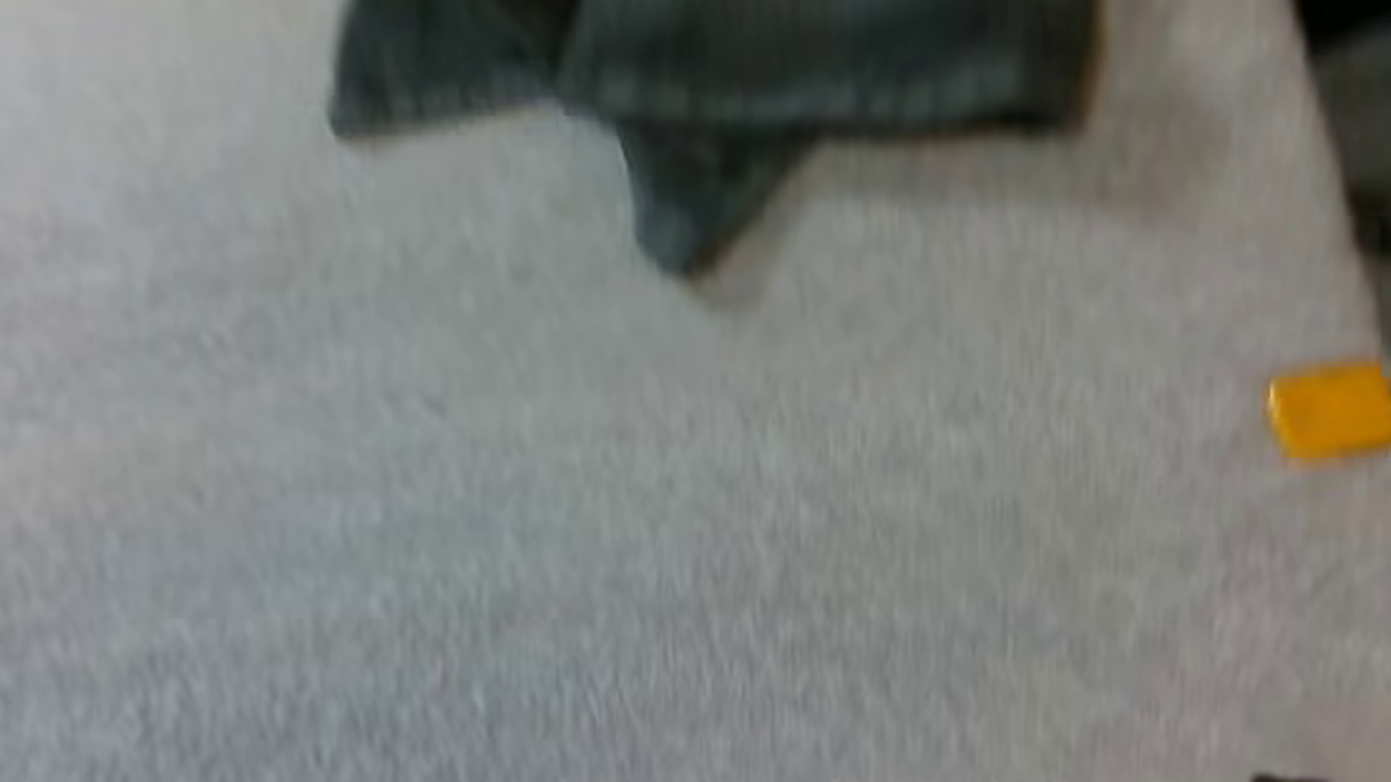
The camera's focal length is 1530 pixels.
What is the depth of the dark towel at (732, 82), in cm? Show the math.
Physical span ≈ 26.2 cm
Edge pixels: (338, 82), (1085, 82)
Apparent span = 1085 − 338 = 747 px
Distance = focal length × physical span / apparent span = 1530 × 26.2 / 747 = 53.7 cm
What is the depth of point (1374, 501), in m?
0.442
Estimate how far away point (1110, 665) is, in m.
0.433
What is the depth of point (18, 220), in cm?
56.8
